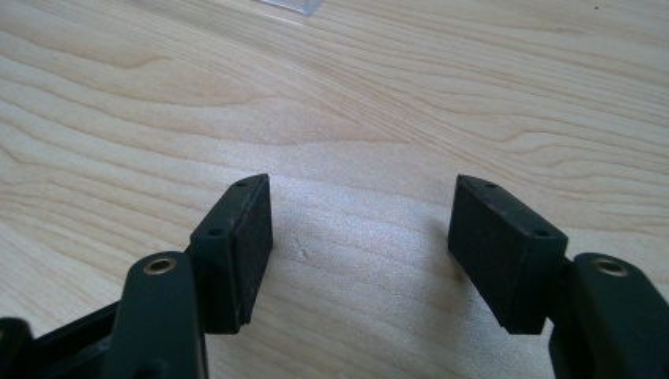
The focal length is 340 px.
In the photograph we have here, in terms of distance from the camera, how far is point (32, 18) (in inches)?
6.36

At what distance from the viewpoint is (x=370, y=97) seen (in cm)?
14.0

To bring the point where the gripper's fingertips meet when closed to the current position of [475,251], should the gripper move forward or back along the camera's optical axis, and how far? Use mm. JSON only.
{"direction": "back", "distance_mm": 30}

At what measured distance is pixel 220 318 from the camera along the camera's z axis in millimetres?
69

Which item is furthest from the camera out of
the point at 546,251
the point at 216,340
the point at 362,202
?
the point at 362,202

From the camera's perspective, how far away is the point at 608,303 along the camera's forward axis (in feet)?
0.178

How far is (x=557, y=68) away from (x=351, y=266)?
12.8 centimetres

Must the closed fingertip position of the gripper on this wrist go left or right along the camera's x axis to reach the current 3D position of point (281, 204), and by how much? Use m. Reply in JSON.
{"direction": "left", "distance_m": 0.027}

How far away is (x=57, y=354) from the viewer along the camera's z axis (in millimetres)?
59

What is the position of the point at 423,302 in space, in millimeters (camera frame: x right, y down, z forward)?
(27, 34, 101)

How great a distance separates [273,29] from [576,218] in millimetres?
145

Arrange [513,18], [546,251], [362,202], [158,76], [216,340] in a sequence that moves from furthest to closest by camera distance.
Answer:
[513,18] → [158,76] → [362,202] → [216,340] → [546,251]

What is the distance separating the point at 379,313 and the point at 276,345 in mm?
30

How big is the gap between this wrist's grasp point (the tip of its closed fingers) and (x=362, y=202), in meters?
0.005

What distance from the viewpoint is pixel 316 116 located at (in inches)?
5.30

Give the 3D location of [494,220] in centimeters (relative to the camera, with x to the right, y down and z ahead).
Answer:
(3.5, 0.7, 7.5)

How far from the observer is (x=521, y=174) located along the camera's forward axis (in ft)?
0.404

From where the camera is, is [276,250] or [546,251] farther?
[276,250]

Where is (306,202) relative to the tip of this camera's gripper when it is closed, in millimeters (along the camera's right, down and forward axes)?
(-18, -2, 4)

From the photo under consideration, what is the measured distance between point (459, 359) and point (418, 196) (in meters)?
0.051

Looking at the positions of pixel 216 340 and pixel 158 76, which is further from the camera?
pixel 158 76

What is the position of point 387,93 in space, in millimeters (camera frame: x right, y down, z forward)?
(22, -39, 141)

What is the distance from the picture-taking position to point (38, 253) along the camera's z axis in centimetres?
10.8

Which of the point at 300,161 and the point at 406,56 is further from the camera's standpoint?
the point at 406,56

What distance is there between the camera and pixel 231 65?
0.148m

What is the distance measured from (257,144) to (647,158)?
145 mm
